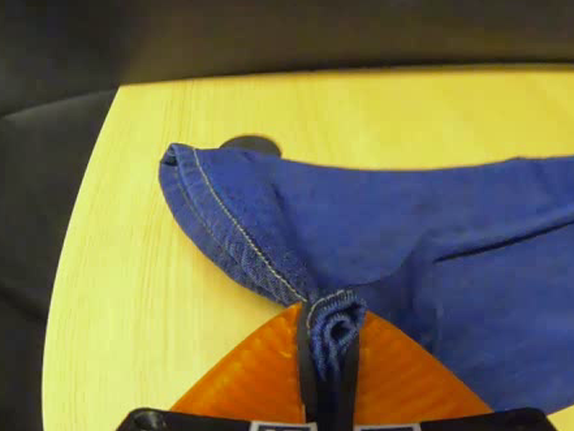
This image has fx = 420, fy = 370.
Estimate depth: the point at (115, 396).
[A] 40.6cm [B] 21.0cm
[B]
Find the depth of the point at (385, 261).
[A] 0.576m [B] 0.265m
[B]
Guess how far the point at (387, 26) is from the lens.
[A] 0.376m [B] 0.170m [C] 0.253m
[A]
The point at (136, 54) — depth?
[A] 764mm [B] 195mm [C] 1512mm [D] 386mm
[D]
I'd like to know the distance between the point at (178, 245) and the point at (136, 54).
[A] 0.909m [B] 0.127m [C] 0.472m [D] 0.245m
[D]
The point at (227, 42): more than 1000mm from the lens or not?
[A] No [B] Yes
[A]
